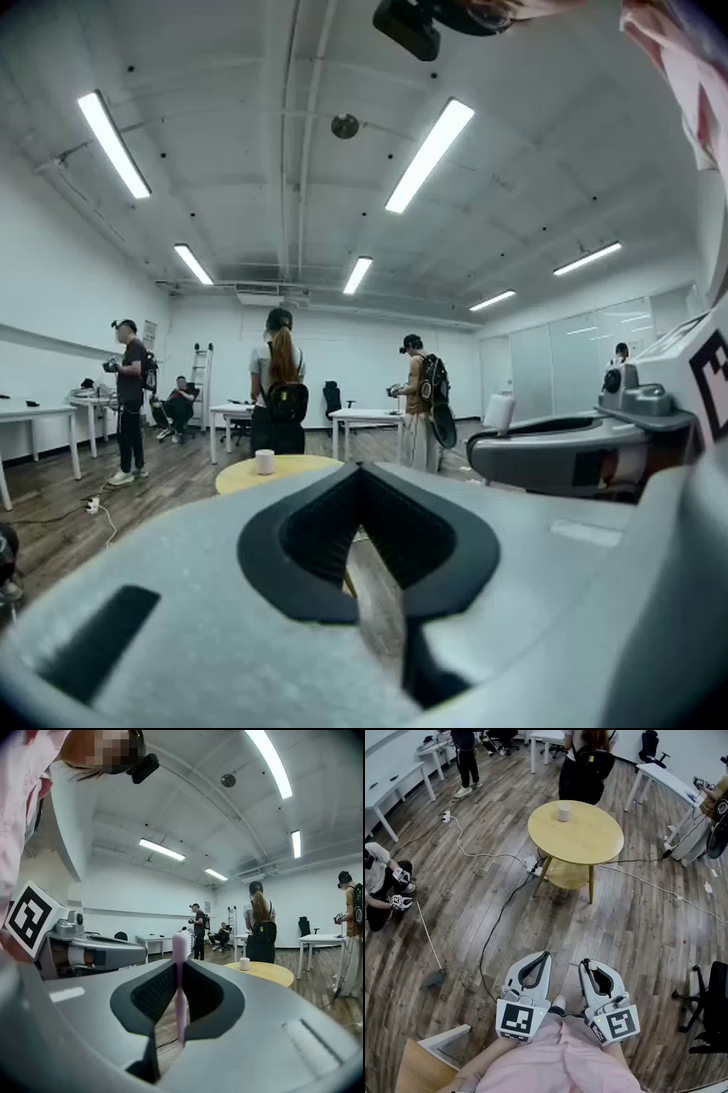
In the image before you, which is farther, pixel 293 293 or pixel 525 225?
pixel 293 293

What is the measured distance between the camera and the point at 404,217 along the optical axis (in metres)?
2.909

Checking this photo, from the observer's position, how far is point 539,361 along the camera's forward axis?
415.2cm

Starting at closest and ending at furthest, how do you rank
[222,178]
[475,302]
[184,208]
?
[222,178], [184,208], [475,302]

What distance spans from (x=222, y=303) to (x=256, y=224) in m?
2.307

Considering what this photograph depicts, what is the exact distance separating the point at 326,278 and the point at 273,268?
120.9 centimetres

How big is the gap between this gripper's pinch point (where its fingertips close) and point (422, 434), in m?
2.259

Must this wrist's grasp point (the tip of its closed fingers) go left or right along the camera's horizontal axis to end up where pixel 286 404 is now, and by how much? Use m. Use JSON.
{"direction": "left", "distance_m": 0.493}

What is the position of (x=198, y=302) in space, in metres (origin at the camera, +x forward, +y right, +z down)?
(3.997, -3.721, -1.403)

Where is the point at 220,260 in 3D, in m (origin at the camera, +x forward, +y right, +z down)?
(3.317, -2.689, -1.973)

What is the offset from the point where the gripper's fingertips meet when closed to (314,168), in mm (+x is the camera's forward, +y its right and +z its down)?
(1801, -537, -2292)

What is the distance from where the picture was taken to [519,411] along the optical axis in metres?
4.576

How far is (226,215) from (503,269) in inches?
210.16

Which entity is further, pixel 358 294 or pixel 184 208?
pixel 358 294

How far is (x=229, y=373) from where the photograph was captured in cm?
406.1

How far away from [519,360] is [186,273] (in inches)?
301.63

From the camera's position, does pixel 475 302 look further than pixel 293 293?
Yes

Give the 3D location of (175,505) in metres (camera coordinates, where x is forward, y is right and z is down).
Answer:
(1.233, -1.553, 1.194)

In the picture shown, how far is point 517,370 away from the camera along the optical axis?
4.692m

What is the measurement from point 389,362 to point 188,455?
431.4 centimetres

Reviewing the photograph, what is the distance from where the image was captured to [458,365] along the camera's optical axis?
571.5 cm

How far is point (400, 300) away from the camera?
16.919 feet

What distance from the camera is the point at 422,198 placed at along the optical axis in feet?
8.177

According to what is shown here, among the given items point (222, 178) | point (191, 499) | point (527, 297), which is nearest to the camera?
point (191, 499)

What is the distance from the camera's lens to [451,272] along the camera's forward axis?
14.908 feet

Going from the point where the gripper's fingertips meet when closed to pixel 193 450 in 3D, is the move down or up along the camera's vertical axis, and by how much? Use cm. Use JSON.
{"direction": "down", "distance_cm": 125.2}

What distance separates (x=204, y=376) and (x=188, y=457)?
2.080 meters
